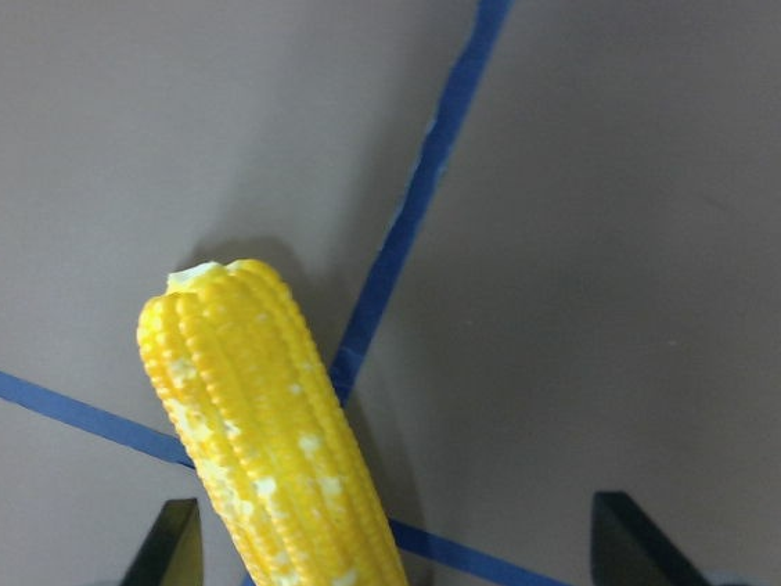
how far forward must the claw go to be level with the corn at (234,367)
Answer in mm. Digits only. 19
Please state the horizontal and vertical adjustment that aligns the gripper's axis with the corn at (234,367). Answer in mm. Digits only. Positive means left and down. +42, -31
